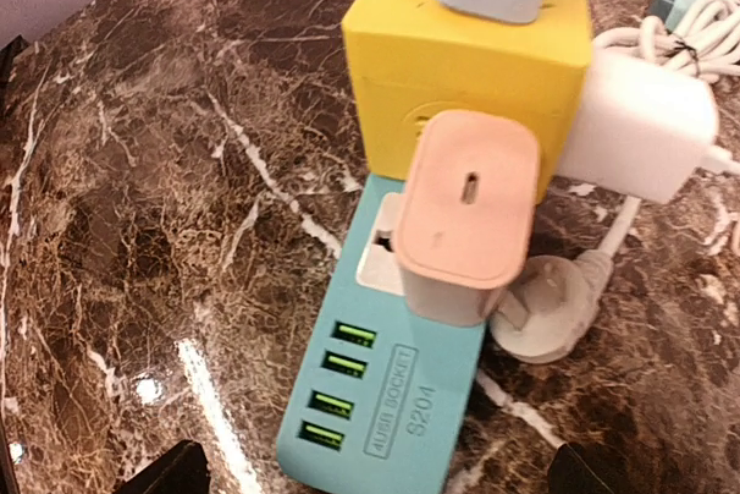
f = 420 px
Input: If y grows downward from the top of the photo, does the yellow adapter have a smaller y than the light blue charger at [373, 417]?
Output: yes
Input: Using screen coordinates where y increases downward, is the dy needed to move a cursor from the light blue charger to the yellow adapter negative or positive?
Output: negative
